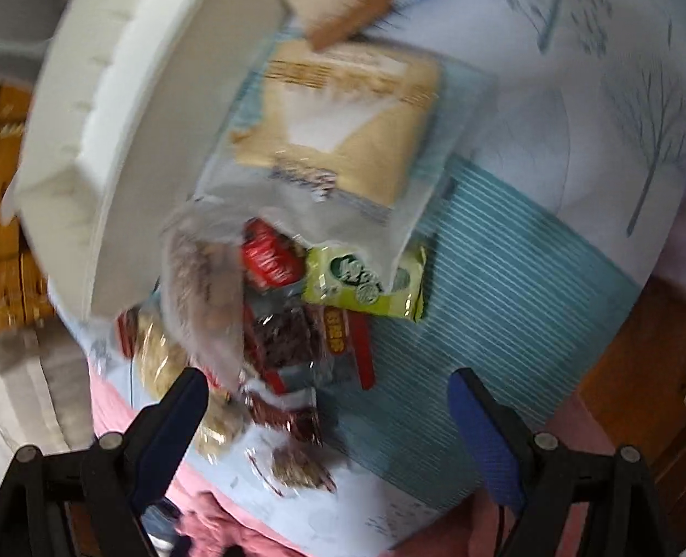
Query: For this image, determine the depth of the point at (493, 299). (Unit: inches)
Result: About 7.1 inches.
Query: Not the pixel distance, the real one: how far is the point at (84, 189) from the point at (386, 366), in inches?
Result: That's roughly 15.6 inches.
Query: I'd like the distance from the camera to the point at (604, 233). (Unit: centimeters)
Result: The camera is 14.6 centimeters from the point at (604, 233).
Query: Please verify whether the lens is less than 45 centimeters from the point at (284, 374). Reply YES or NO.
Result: YES.
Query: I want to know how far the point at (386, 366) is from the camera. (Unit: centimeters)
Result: 21.5 centimeters.
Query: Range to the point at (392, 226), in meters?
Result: The camera is 0.160 meters from the point at (392, 226).
